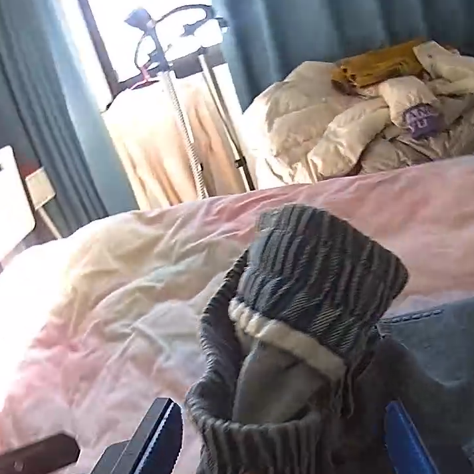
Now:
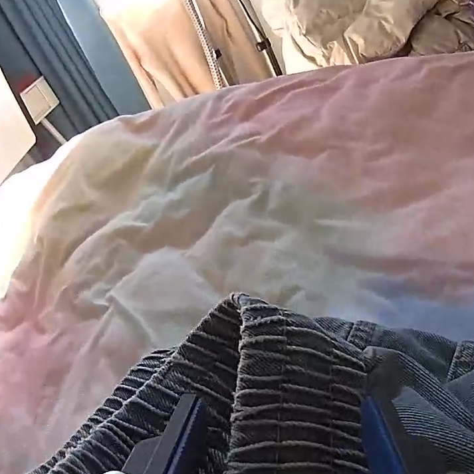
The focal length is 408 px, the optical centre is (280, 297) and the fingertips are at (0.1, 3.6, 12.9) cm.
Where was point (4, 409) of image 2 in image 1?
[44, 394]
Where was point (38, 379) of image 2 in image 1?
[73, 379]
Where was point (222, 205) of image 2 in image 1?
[212, 274]
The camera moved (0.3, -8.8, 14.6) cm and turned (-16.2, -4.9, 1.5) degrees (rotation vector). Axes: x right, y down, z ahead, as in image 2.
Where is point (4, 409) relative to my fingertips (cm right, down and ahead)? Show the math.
Match in image 1: (44, 394)
Lens distortion: noticeable, but triangulation still works here
Without the rotation = (44, 394) rotated by (16.2, 4.9, -1.5) degrees = (95, 280)
Parallax in y = 280 - 409 = -129 px
Pixels from centre = 280 - 297 = -17 px
Depth = (focal length · move down - pixels from centre · move ahead) / parallax = (408 · (-8.8) - (-17) · 14.6) / (-129) = (-3590.4 - (-248.2)) / (-129) = -3342.2 / (-129) = 25.9 cm
Right of the camera ≈ -21.8 cm
Down from the camera ≈ 8.8 cm
From the fingertips = (right, down, depth) - fingertips = (-21.8, 8.8, 25.9) - (0.1, 3.6, 12.9) = (-21.9, 5.2, 13.0) cm
Would closing now pinch that exact spot? no
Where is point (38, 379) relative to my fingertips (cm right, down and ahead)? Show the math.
Match in image 1: (73, 379)
Lens distortion: noticeable, but triangulation still works here
Without the rotation = (73, 379) rotated by (16.2, 4.9, -1.5) degrees = (119, 266)
Parallax in y = 266 - 379 = -113 px
Pixels from centre = 266 - 297 = -31 px
Depth = (focal length · move down - pixels from centre · move ahead) / parallax = (408 · (-8.8) - (-31) · 14.6) / (-113) = (-3590.4 - (-452.6)) / (-113) = -3137.8 / (-113) = 27.8 cm
Right of the camera ≈ -19.3 cm
Down from the camera ≈ 6.6 cm
From the fingertips = (right, down, depth) - fingertips = (-19.3, 6.6, 27.8) - (0.1, 3.6, 12.9) = (-19.4, 3.0, 14.9) cm
Would closing now pinch that exact spot? no
